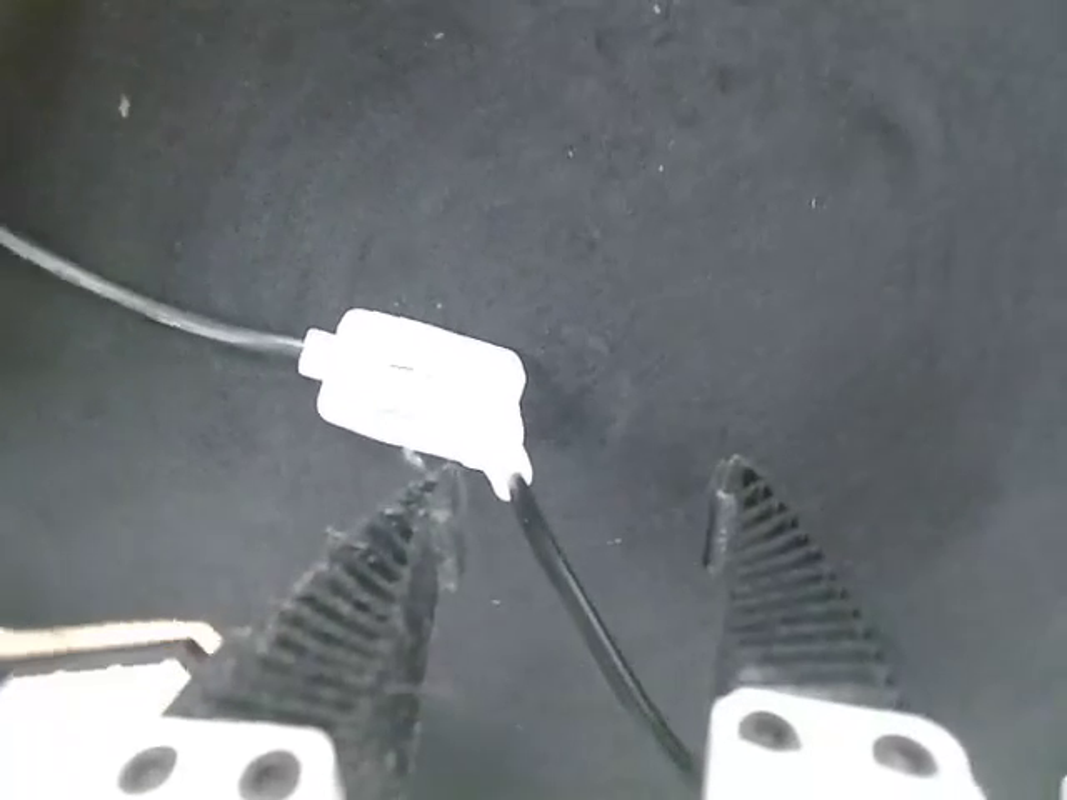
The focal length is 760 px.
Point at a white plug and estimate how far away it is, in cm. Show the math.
Location: (409, 384)
Edges: (402, 445), (452, 332)
Apparent span = sqrt((452 - 402)^2 + (445 - 332)^2) = 124 px
Actual span ≈ 3.2 cm
Depth = focal length * actual span / apparent span = 760 * 3.2 / 124 = 19.6 cm
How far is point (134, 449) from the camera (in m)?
0.206
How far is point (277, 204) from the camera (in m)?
0.192
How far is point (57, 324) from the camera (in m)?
0.194
